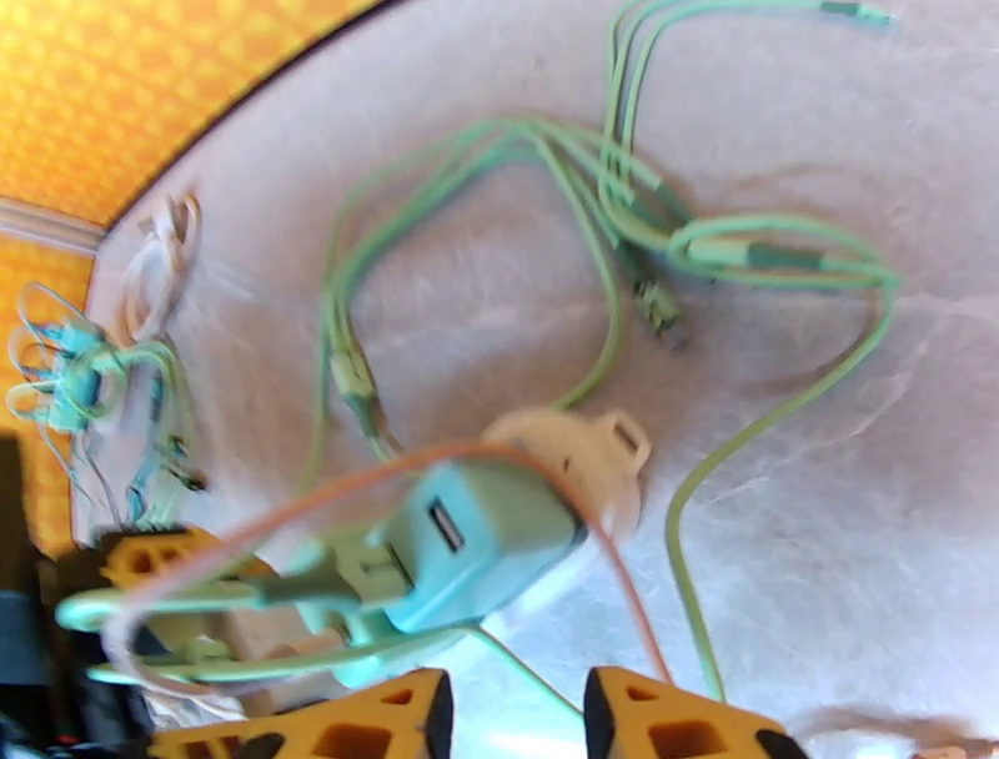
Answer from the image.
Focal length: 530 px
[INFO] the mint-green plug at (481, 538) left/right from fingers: 1.0 cm left.
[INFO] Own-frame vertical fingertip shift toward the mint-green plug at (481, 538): Up.
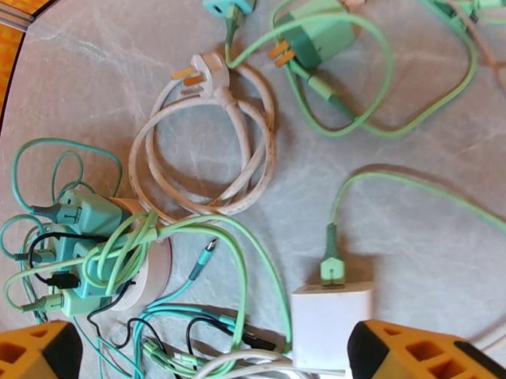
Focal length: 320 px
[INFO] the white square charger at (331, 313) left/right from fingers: 6.4 cm right.
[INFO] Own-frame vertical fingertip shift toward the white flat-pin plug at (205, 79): Up.
